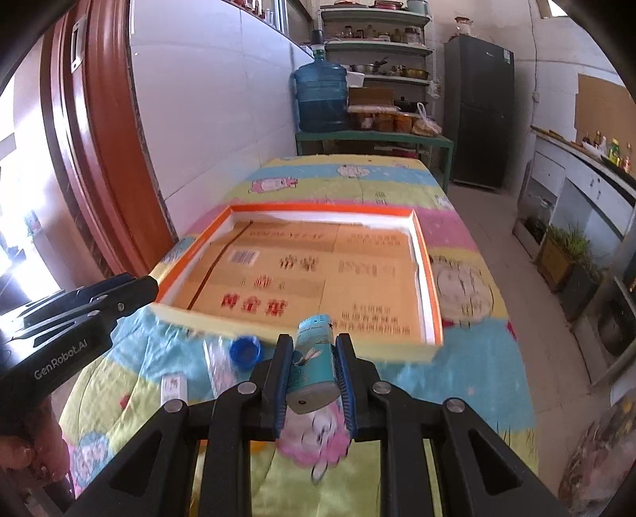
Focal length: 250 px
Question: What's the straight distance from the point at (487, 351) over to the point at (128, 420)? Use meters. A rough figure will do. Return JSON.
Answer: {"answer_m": 0.36}

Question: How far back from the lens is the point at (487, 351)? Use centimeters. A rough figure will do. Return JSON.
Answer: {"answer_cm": 19}

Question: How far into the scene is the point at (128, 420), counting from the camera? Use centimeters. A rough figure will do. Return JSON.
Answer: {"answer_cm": 15}

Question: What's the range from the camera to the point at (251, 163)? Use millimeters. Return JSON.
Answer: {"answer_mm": 658}

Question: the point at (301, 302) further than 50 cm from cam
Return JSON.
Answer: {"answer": false}

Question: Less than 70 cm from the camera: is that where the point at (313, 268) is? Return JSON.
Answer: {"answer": true}

